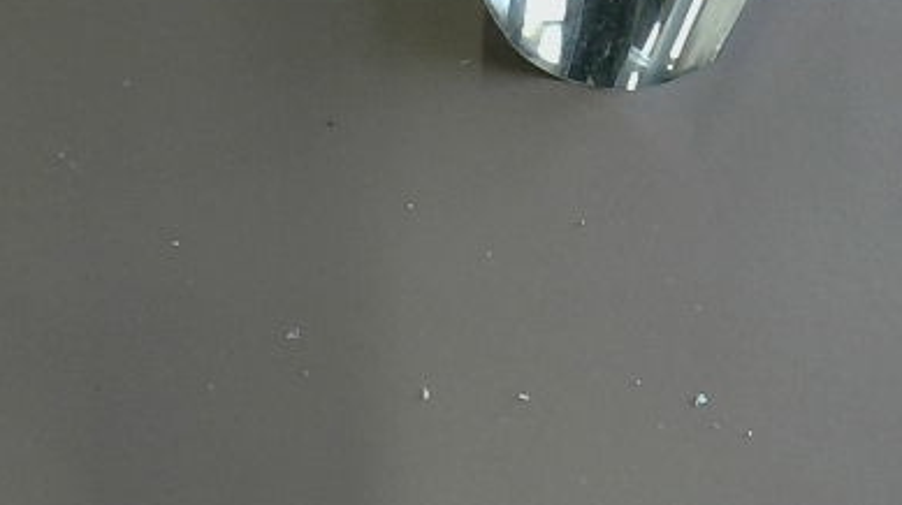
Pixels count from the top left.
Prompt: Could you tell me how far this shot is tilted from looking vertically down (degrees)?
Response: 4°

